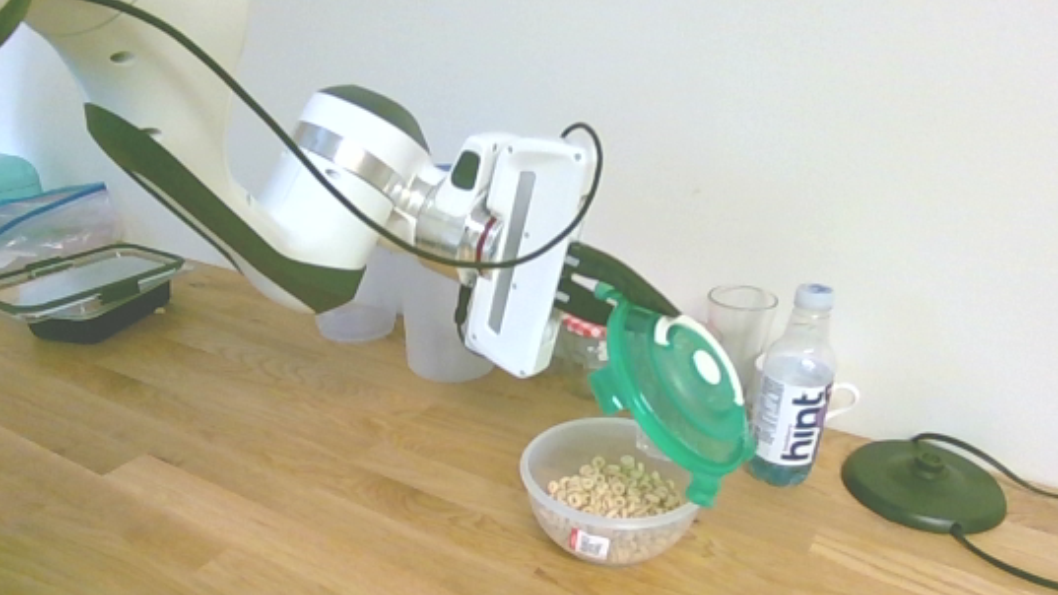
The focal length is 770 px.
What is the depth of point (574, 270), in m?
0.618
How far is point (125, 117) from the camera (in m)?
0.417
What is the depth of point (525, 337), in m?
0.658
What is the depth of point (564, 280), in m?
0.632
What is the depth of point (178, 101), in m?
0.413
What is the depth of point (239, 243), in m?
0.515
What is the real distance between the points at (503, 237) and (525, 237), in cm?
2.3
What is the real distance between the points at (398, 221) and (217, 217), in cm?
19.6
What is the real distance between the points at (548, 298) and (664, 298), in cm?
9.6
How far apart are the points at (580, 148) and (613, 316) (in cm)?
13.1
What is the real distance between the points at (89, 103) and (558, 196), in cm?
31.9
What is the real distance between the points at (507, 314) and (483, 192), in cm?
10.3
